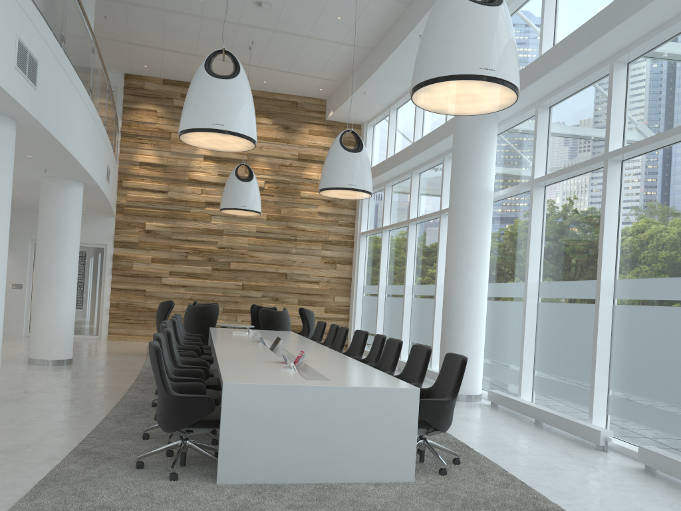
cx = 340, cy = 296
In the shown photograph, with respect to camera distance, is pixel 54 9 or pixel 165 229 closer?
pixel 54 9

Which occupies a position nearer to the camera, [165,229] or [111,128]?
[111,128]

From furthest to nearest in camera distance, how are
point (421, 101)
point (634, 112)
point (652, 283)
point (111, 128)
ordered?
1. point (111, 128)
2. point (634, 112)
3. point (652, 283)
4. point (421, 101)

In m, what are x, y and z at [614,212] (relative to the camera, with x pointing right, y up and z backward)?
(3.05, 0.93, -6.55)

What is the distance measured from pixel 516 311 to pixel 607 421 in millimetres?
2449

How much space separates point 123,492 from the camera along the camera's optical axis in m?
3.94

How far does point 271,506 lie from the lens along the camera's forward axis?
152 inches

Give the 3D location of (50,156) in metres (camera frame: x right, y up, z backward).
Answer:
(-3.99, 1.92, -8.12)

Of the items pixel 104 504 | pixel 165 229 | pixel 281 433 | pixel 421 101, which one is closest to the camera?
pixel 104 504

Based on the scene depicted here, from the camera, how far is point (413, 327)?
12519 millimetres

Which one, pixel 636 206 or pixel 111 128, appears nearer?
pixel 636 206

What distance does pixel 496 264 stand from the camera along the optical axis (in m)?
9.34

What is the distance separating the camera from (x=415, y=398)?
4.56 meters

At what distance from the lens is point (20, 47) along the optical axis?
224 inches

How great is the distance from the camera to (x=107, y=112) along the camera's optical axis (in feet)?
36.7

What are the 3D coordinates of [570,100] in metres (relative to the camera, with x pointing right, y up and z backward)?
(2.98, 2.54, -7.62)

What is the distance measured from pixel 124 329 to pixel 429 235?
803 centimetres

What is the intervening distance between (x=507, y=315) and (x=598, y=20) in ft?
13.7

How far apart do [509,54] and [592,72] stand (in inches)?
119

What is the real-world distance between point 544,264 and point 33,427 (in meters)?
6.39

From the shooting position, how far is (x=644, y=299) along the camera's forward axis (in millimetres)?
6054

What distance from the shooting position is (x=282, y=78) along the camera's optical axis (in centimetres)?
1447

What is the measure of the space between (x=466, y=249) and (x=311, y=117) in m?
8.50
